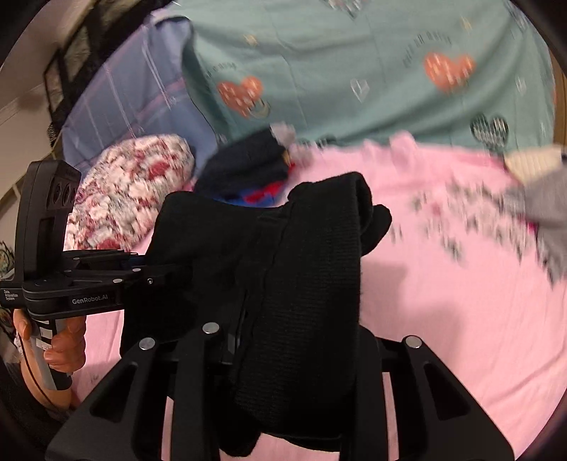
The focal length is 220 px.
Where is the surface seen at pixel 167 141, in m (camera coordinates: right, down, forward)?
(-0.358, -0.283, 0.578)

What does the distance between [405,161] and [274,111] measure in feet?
1.27

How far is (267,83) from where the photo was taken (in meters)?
0.50

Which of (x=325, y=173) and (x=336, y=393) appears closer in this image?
(x=336, y=393)

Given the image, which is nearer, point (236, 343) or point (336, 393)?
point (336, 393)

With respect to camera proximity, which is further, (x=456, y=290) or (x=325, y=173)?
(x=325, y=173)

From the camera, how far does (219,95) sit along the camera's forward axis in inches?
22.56

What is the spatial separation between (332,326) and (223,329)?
0.04m

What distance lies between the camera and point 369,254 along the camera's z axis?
307 mm

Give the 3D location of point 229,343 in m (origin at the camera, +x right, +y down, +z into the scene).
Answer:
(-0.020, 0.043, 0.076)

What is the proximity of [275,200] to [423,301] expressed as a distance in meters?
0.32

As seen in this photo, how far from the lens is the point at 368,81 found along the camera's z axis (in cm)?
42.2

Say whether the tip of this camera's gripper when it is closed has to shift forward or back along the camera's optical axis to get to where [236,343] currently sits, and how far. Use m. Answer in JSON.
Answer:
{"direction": "back", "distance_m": 0.053}

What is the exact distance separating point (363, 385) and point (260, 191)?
1.388 feet

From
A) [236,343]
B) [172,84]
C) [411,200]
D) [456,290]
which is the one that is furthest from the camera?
[172,84]

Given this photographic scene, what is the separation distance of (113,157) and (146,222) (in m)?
0.38

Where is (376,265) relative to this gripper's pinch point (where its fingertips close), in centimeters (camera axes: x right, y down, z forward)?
(13.7, 1.2, 16.0)

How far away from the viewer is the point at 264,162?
427mm

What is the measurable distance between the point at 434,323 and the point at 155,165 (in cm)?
72.4

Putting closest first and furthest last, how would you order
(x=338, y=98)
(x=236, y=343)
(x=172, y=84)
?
1. (x=236, y=343)
2. (x=338, y=98)
3. (x=172, y=84)

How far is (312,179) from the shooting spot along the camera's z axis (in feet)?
1.53

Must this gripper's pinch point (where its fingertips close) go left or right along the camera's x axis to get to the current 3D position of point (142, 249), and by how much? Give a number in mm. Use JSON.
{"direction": "left", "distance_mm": 355}

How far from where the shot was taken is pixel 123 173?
0.53m

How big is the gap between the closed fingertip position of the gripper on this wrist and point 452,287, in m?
0.25

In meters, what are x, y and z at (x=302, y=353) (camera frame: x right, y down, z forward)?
(0.008, 0.043, 0.068)

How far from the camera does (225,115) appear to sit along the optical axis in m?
0.64

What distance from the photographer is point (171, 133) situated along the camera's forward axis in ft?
2.15
